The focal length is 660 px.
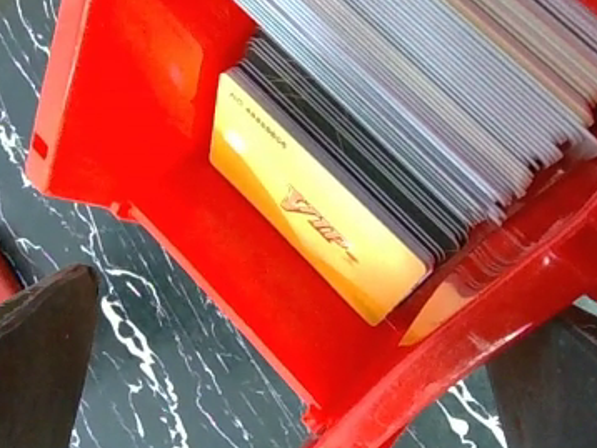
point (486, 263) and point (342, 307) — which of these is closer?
point (486, 263)

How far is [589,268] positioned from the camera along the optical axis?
0.097m

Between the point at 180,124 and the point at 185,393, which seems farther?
the point at 185,393

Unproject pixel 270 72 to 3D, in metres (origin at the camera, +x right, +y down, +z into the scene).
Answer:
(-0.008, -0.045, 0.192)

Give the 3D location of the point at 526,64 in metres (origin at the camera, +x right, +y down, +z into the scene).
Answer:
(0.042, -0.029, 0.118)

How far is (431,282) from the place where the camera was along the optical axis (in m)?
0.187

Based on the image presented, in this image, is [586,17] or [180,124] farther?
[180,124]

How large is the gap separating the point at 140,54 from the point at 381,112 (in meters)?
0.067

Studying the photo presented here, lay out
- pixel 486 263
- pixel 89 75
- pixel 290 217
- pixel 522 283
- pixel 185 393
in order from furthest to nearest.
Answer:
pixel 185 393
pixel 290 217
pixel 89 75
pixel 486 263
pixel 522 283

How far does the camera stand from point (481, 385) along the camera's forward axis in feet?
0.725

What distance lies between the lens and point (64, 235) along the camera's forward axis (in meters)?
0.356

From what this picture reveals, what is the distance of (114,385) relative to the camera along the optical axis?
39.5 cm

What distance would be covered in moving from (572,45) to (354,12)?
0.147 ft

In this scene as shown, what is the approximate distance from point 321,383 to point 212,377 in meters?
0.126

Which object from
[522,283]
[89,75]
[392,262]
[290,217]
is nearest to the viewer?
[522,283]

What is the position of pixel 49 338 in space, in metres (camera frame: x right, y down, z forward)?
(-0.046, 0.021, 0.120)

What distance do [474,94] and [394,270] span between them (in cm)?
7.6

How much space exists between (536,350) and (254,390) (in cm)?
20.7

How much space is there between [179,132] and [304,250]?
58mm

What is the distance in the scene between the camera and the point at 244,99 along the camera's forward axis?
0.196 m

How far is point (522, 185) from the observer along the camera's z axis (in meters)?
0.128

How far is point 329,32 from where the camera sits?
14.1 cm

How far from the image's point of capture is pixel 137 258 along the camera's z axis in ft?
1.050
